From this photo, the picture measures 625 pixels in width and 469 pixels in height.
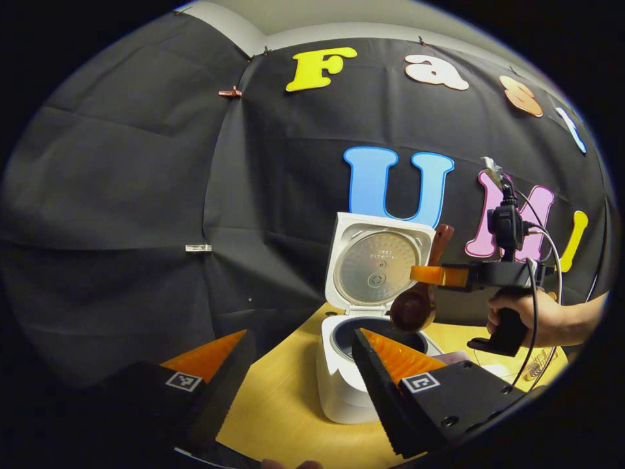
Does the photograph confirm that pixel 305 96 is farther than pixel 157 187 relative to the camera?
Yes

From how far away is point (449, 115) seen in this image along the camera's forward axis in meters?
0.45

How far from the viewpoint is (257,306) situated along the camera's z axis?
789 millimetres

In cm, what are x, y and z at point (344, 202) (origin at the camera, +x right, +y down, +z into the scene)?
(10.2, -11.5, 64.3)

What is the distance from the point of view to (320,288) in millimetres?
787

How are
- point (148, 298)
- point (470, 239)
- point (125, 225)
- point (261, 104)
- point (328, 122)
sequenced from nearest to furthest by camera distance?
point (125, 225)
point (148, 298)
point (470, 239)
point (328, 122)
point (261, 104)

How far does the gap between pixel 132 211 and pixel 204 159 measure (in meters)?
0.32

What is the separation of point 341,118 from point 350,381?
2.454 ft

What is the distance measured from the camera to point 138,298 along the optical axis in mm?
418

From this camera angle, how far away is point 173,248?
0.54 m

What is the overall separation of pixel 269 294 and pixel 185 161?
2.104 feet

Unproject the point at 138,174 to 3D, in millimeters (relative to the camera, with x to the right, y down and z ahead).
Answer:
(-477, -192, 402)

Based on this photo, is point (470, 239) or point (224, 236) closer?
point (470, 239)

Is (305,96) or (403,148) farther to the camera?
(305,96)

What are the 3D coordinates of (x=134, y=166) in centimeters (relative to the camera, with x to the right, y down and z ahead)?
(-48.4, -21.8, 38.5)

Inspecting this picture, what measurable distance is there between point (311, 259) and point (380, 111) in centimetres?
63.0

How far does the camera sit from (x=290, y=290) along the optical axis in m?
0.80

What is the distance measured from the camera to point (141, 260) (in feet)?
1.43

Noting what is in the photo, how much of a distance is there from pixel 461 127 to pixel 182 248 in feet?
3.23

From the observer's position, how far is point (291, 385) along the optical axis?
0.33 meters

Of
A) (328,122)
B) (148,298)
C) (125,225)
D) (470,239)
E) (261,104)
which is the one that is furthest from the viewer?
(261,104)

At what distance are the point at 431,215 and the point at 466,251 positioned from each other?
178mm

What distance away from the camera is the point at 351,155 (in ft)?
1.95
